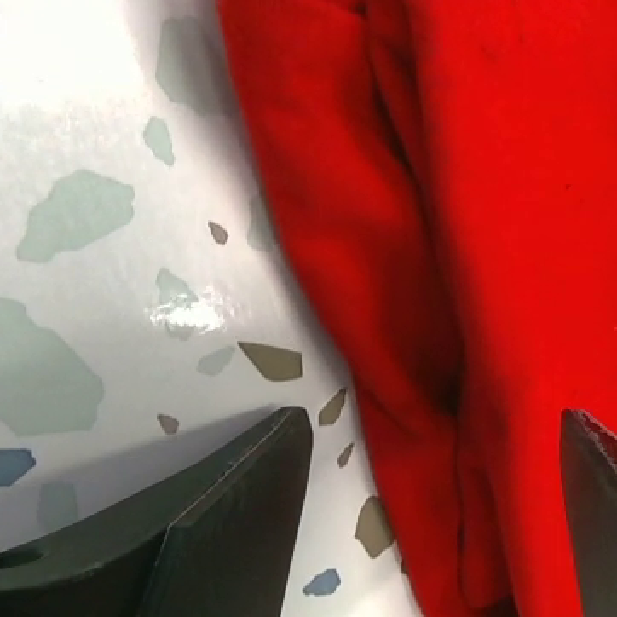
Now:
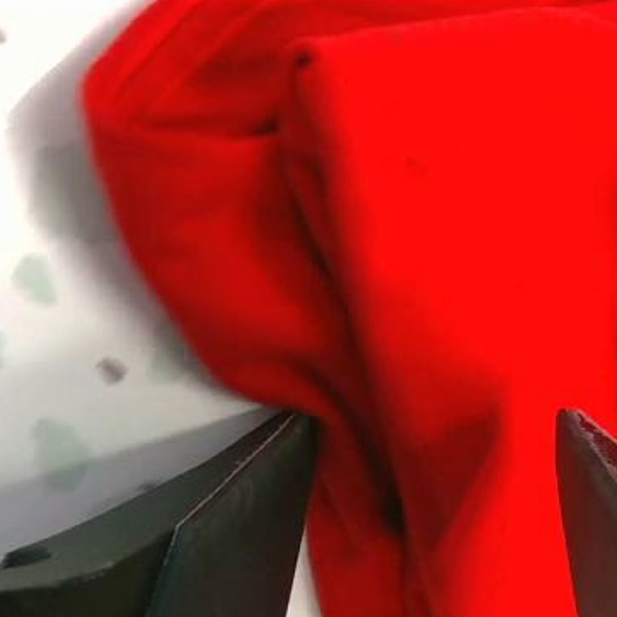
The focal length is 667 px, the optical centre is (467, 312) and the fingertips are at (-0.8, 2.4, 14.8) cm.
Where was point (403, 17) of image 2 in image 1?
out of view
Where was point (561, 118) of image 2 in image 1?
[598, 34]
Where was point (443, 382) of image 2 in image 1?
[498, 264]
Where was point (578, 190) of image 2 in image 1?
[610, 106]
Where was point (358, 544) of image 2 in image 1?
[413, 429]
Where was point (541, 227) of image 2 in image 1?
[577, 136]
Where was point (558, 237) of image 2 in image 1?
[591, 149]
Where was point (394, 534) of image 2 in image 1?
[448, 418]
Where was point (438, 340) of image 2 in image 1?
[495, 223]
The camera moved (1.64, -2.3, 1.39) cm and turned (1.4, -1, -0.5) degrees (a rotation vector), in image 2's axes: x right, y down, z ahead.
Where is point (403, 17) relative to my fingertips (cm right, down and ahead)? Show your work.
In image 1: out of view, so can't triangulate
Estimated depth ≈ 14.6 cm
Right of the camera = (x - centre x) * depth / focal length = (403 - 467) * 14.6 / 667 = -1.4 cm
Down from the camera = (y - centre y) * depth / focal length = (17 - 312) * 14.6 / 667 = -6.5 cm
Offset = (right, down, depth) - fingertips = (-1.4, -6.5, 14.6) - (-0.8, 2.4, 14.8) = (-0.6, -8.9, -0.2) cm
Would the fingertips close on that exact spot? no
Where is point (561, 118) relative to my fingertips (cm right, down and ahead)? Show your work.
In image 1: (598, 34)
Lens distortion: small
Corrected for the turn = (598, 34) rotated by (-1.4, 1, 0.5) degrees = (611, 53)
Parallax in y = 53 - 118 = -65 px
Pixels from centre = 53 - 312 = -259 px
Depth = (focal length * move down - pixels from centre * move ahead) / parallax = (667 * (-2.3) - (-259) * 1.39) / (-65) = (-1534.1 - (-360.01)) / (-65) = -1174.09 / (-65) = 18.1 cm
Right of the camera = (x - centre x) * depth / focal length = (561 - 467) * 18.1 / 667 = 2.6 cm
Down from the camera = (y - centre y) * depth / focal length = (118 - 312) * 18.1 / 667 = -5.3 cm
Offset = (right, down, depth) - fingertips = (2.6, -5.3, 18.1) - (-0.8, 2.4, 14.8) = (3.4, -7.7, 3.3) cm
Would the fingertips close on that exact spot? no
